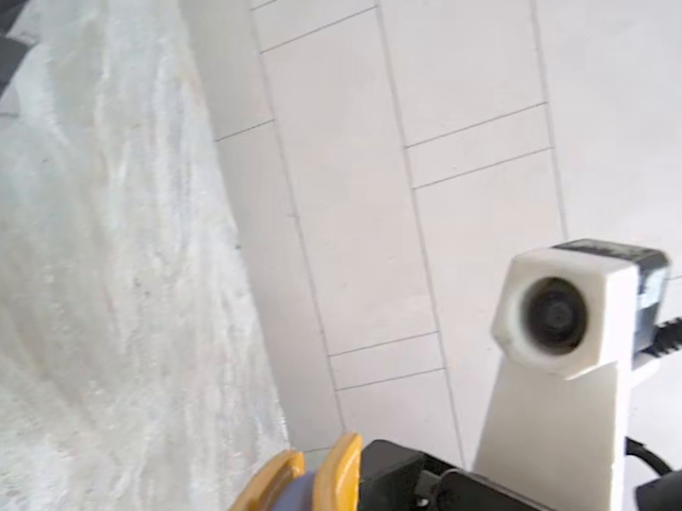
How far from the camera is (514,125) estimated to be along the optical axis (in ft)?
2.096

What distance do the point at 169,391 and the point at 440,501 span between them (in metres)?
0.256

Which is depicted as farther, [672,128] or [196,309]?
[672,128]

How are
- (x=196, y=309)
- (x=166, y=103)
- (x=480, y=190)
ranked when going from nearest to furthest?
(x=196, y=309) < (x=166, y=103) < (x=480, y=190)

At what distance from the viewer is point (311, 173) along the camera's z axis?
67.8cm

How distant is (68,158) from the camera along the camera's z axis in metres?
0.380

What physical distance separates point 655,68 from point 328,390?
1.324 ft

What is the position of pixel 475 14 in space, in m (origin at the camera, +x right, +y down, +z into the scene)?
(0.115, -0.191, 0.639)

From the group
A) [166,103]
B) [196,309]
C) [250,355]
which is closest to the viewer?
[196,309]

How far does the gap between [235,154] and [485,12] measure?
263 mm

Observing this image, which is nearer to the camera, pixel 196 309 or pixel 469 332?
pixel 196 309

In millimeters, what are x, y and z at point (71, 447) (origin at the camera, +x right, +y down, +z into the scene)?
(-141, 93, 309)

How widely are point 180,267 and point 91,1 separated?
174 mm

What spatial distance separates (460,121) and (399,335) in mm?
199

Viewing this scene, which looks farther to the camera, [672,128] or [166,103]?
[672,128]

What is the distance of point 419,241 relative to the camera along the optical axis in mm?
663

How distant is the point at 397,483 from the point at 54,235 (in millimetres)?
237

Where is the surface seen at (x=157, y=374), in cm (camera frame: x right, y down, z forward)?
(-12.4, 7.6, 41.2)

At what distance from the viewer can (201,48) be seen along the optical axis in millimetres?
690

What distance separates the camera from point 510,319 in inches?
8.87

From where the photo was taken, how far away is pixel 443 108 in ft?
2.133

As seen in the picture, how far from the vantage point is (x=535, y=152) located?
63.6 cm

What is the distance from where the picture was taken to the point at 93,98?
425 millimetres
